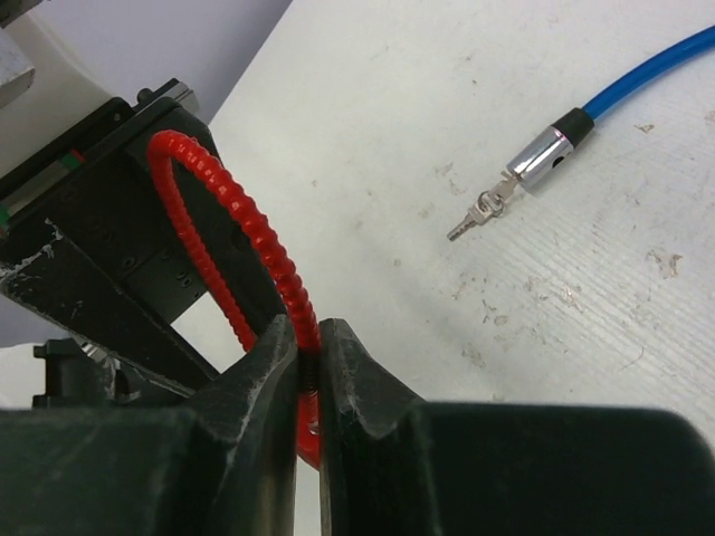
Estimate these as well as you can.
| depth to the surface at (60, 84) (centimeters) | 12.2 |
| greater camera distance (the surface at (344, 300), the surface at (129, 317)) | surface at (344, 300) |
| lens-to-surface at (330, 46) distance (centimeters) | 53.9 |
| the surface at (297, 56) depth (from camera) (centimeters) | 56.4 |
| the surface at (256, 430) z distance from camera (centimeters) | 6.6 |
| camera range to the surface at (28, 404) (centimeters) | 37.8 |
